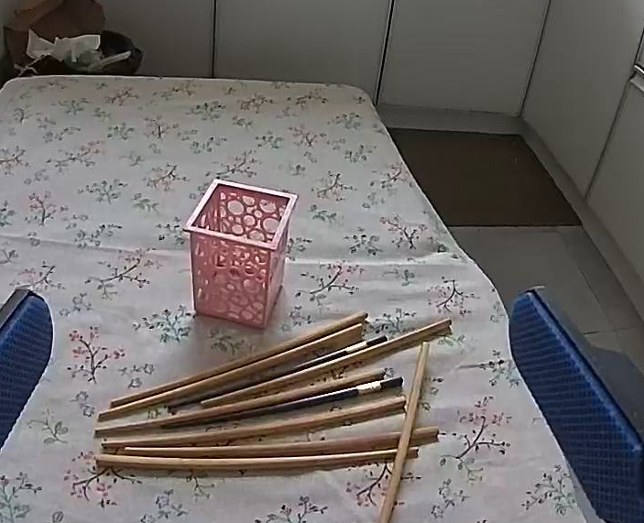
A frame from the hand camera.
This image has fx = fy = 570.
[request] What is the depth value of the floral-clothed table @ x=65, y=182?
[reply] about 0.612 metres
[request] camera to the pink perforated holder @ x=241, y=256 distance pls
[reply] about 0.452 metres
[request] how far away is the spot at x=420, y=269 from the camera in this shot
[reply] about 0.585 metres
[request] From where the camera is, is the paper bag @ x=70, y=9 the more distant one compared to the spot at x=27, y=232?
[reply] yep
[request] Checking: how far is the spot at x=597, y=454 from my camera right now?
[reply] about 0.083 metres
